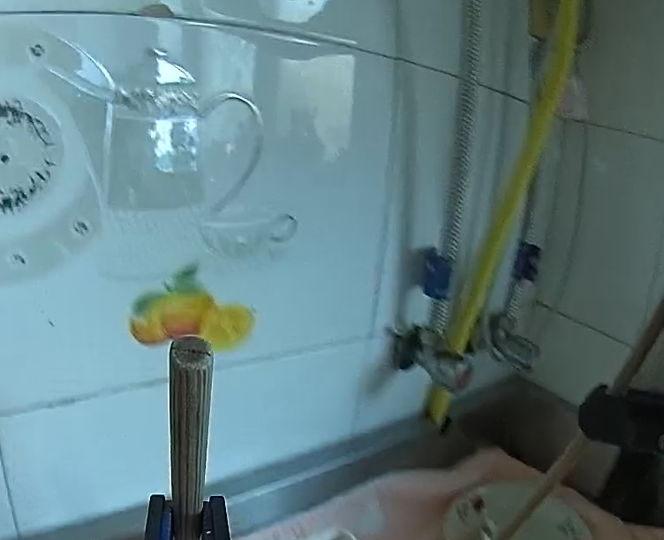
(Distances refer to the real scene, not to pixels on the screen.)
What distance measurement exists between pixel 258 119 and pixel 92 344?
19.0cm

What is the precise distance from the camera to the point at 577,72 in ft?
1.954

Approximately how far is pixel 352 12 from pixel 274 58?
0.089 metres

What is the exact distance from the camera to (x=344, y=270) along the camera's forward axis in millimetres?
460

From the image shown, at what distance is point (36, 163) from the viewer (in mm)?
275

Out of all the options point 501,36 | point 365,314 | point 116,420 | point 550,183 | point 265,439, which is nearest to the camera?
point 116,420

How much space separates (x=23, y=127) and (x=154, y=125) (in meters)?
0.082

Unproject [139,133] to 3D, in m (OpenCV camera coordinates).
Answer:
(-0.113, -0.087, 0.314)

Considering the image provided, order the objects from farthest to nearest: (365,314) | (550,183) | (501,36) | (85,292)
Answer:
1. (550,183)
2. (501,36)
3. (365,314)
4. (85,292)

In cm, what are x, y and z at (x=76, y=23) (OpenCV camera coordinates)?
(-13.5, -15.1, 27.0)

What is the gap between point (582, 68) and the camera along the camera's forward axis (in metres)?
0.604

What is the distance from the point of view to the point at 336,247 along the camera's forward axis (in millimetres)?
446

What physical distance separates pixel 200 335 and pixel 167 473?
11.8 cm

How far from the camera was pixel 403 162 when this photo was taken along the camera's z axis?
47.3cm

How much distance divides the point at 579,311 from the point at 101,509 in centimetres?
60.9

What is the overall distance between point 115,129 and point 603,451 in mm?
650

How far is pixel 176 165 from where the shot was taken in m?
0.336

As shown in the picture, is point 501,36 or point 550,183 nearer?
point 501,36

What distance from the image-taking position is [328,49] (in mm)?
393

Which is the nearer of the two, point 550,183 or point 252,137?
point 252,137

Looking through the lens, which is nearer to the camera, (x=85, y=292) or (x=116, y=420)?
(x=85, y=292)

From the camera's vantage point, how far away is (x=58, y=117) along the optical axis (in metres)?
0.277

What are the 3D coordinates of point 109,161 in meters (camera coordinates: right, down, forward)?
(-0.129, -0.069, 0.305)
